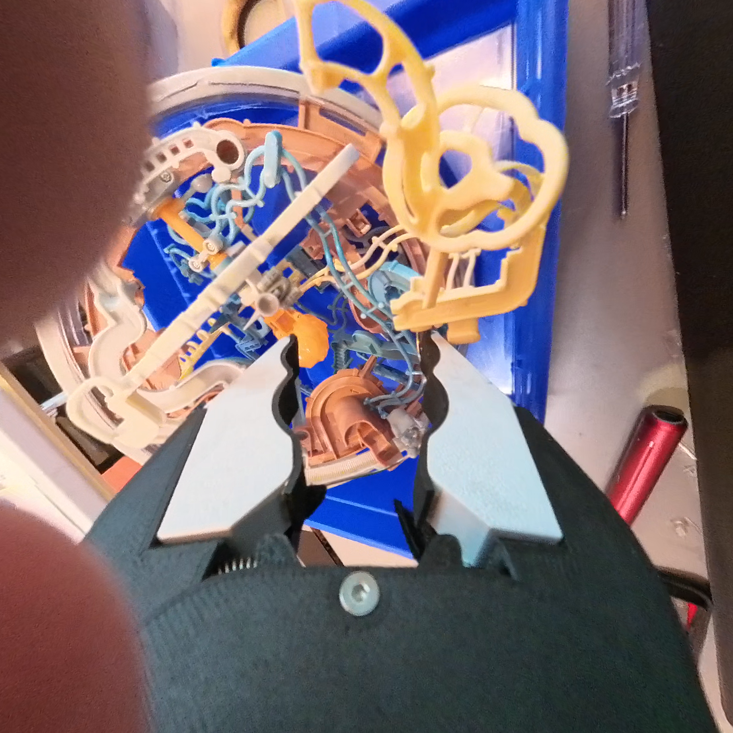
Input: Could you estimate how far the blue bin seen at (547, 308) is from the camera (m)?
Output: 0.122
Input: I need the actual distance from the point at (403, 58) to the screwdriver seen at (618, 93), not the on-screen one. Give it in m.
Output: 0.119
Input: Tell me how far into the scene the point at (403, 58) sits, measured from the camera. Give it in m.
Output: 0.082
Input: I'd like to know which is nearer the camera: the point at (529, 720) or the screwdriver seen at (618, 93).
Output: point at (529, 720)
